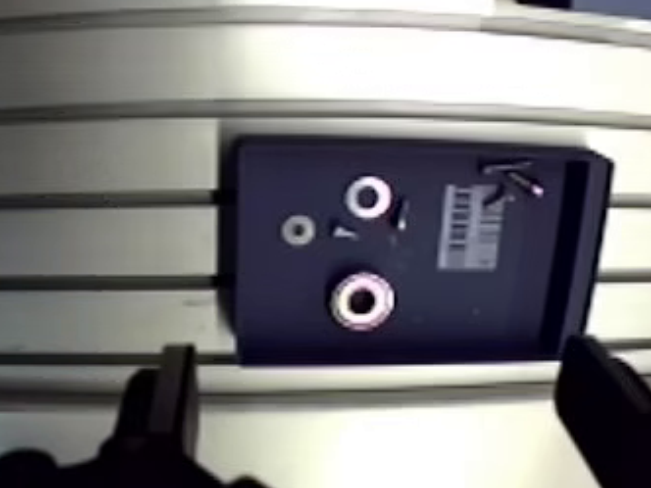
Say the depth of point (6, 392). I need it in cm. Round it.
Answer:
44 cm
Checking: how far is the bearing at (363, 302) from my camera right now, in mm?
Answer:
434 mm
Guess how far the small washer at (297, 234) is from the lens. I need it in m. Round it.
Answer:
0.42 m
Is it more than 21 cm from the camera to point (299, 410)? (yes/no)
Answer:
yes
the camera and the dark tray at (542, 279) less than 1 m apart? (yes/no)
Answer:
yes
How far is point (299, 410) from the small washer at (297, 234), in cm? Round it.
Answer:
11 cm
